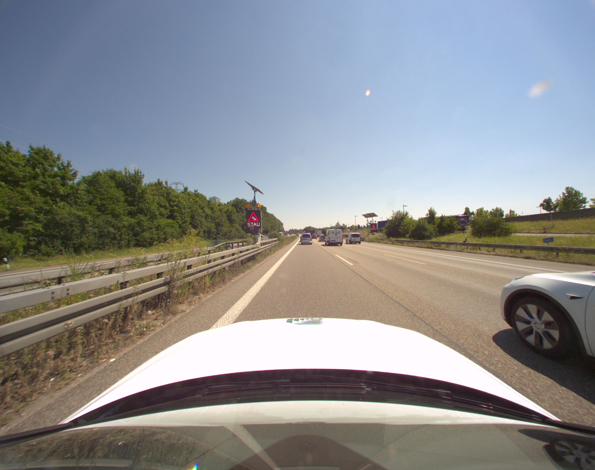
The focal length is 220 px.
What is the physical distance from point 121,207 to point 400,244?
1599 inches

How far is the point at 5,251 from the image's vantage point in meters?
18.8

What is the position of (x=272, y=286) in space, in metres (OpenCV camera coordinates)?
(-0.88, 1.59, 6.76)

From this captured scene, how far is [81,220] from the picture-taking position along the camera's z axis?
26.8 metres

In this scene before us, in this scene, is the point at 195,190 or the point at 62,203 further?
the point at 195,190

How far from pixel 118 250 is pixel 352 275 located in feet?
119

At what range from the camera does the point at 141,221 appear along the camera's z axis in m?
35.7

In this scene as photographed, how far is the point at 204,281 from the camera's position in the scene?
6.26 meters

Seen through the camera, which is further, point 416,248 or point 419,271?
point 416,248

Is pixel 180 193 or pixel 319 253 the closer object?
pixel 319 253

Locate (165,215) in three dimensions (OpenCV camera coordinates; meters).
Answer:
(-27.15, -3.61, 44.53)

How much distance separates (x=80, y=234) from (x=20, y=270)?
1069 cm

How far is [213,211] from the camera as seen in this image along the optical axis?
67.9m

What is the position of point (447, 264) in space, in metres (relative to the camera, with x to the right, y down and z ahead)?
(7.23, 1.52, 11.06)

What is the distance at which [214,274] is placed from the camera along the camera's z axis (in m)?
7.63

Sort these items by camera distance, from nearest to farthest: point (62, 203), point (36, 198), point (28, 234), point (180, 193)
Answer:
point (28, 234) < point (36, 198) < point (62, 203) < point (180, 193)

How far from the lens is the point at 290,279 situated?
7.91 metres

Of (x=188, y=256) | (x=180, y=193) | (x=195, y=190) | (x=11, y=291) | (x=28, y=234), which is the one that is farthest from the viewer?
(x=195, y=190)

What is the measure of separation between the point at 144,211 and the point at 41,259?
17195 millimetres

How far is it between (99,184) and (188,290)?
38.3 meters

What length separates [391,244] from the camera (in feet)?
110

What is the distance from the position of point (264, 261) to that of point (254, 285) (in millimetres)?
6843

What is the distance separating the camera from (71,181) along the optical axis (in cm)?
2923
